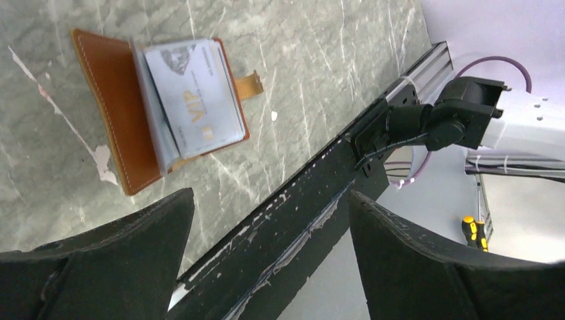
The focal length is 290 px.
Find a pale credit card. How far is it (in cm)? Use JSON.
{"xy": [189, 73], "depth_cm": 24.6}
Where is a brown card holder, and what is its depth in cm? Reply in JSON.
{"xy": [104, 55], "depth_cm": 18.1}
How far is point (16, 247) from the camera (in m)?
0.196
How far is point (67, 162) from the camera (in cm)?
21.2
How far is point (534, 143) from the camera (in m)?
0.326
